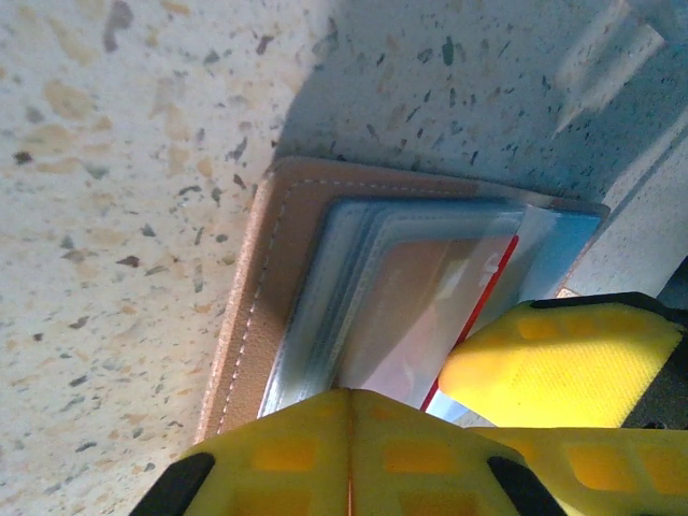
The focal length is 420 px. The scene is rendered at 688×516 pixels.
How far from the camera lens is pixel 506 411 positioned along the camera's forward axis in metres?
0.125

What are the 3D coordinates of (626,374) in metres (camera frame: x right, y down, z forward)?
(0.079, 0.033, 0.116)

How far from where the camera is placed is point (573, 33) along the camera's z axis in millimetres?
97

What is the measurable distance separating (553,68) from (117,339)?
0.109 m

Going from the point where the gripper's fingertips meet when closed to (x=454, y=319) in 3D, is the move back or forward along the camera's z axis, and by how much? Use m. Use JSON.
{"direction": "forward", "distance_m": 0.022}

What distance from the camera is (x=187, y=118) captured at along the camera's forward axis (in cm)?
5.3

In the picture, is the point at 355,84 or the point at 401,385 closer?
the point at 355,84

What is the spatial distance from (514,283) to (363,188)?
82 millimetres

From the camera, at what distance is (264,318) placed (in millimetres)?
76

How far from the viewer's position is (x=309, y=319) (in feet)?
0.257

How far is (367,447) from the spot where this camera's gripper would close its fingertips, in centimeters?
2.8

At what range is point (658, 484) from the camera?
0.077m

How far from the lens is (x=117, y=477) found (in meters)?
0.079

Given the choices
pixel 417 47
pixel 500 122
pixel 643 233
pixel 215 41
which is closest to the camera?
pixel 215 41

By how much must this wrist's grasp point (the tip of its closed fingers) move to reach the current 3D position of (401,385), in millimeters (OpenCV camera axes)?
(14, 1, 21)

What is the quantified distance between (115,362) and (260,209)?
33mm

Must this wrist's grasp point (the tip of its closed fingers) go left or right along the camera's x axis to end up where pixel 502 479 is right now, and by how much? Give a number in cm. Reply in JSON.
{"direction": "right", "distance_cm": 2.1}

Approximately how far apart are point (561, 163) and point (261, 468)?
123mm

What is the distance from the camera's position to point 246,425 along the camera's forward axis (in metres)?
0.072

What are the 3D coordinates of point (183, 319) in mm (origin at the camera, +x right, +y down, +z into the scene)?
(-27, 10, 69)

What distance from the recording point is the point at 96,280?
5.6 cm

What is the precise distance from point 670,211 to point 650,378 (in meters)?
0.233

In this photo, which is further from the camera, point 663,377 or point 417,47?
point 663,377

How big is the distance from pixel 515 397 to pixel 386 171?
0.085 meters

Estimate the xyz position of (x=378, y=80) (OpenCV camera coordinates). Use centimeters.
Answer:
(0.6, -2.9, 6.8)

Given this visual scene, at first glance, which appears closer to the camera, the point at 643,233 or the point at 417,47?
the point at 417,47

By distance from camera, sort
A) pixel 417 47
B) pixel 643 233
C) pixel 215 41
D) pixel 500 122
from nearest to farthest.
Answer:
pixel 215 41, pixel 417 47, pixel 500 122, pixel 643 233
